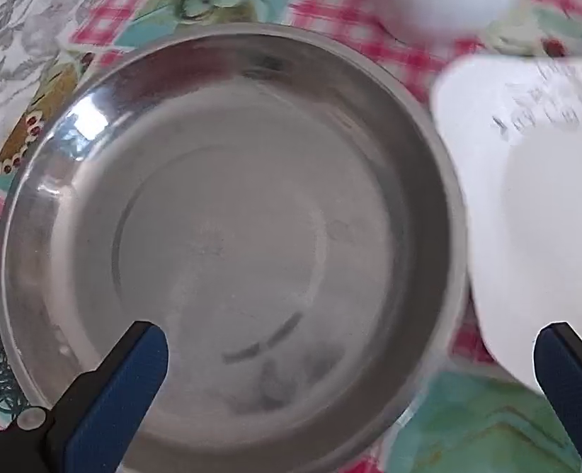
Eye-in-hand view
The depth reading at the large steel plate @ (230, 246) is 0.216m.
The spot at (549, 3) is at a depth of 0.238m.
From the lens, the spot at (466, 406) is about 0.176m away.
